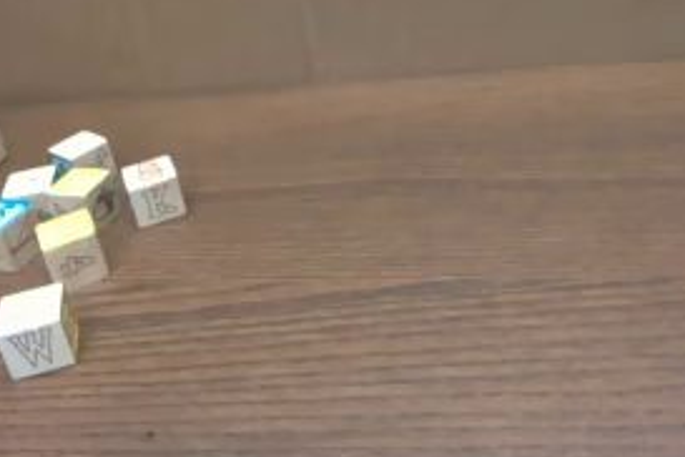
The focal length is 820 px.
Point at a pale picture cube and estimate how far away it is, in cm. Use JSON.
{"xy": [149, 177], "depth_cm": 49.4}
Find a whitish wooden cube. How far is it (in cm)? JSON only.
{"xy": [36, 330], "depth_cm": 37.9}
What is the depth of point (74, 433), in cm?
35.3
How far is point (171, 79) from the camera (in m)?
0.689
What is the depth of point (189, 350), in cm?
39.1
